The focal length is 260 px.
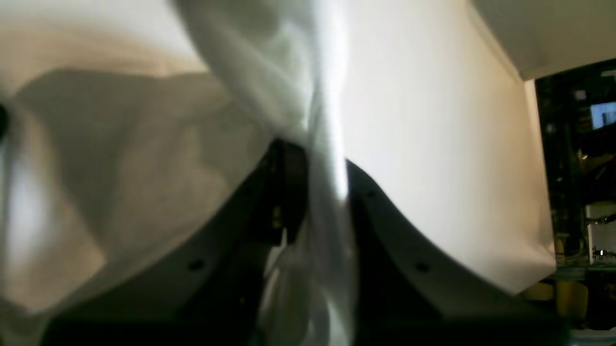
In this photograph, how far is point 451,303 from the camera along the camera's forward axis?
0.048 meters

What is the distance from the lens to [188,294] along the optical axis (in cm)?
4.8

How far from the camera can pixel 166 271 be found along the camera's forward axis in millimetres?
54

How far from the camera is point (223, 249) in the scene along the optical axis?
0.062 metres

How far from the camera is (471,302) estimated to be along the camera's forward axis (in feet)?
0.159

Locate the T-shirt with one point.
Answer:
(145, 167)

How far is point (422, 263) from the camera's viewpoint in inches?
2.29

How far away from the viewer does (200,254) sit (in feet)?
0.197
